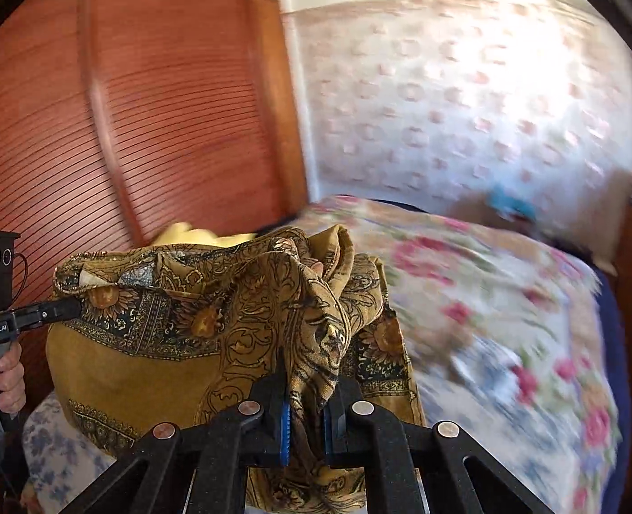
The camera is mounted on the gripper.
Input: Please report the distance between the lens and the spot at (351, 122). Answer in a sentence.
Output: The spot at (351, 122) is at a depth of 1.754 m.
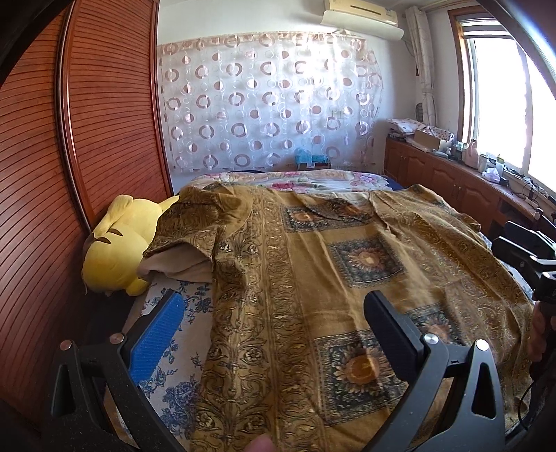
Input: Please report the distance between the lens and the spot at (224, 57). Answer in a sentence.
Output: The spot at (224, 57) is at a depth of 1.441 m.
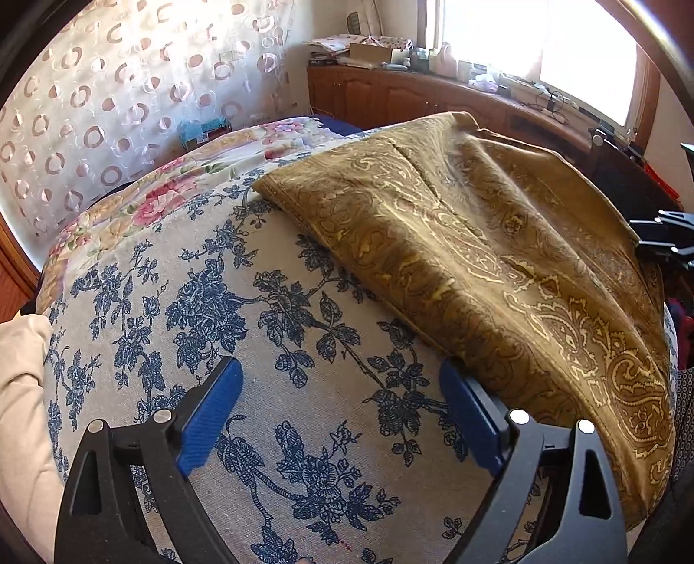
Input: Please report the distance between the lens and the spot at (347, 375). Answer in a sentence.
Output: The spot at (347, 375) is at a depth of 0.113 m.
